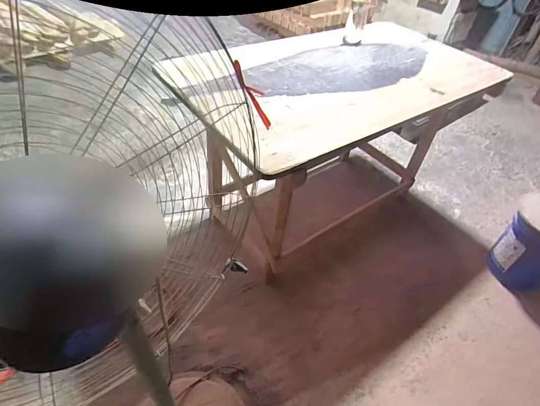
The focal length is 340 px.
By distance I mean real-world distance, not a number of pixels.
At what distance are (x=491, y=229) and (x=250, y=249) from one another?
5.242 feet

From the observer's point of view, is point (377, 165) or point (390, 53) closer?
point (390, 53)

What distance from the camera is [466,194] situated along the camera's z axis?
2262mm

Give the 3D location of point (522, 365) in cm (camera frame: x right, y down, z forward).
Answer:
(106.9, 68.8, 144.1)

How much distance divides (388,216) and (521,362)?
97.3 cm

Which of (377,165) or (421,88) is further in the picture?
(377,165)

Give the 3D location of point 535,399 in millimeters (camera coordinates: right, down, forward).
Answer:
(1077, 795, 1382)

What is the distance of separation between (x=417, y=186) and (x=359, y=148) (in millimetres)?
460

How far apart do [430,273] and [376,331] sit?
0.548m

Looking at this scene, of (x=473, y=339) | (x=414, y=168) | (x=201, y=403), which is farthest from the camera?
(x=414, y=168)

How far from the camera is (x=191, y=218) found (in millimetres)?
1457

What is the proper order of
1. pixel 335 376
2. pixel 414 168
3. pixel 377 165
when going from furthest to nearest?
pixel 377 165 → pixel 414 168 → pixel 335 376

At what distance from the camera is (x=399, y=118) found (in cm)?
110.1

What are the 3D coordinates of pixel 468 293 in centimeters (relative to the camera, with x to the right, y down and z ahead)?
(96.6, 43.9, 165.8)

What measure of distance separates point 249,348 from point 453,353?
876 mm

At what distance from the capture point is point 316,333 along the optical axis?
140.8 centimetres

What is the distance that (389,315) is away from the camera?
160.1cm

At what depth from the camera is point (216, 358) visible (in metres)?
1.559

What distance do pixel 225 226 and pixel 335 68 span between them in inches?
31.96

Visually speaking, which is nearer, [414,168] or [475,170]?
[414,168]

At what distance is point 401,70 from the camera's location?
1.485 meters

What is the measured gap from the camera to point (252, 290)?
5.127 ft

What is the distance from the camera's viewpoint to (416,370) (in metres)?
1.378
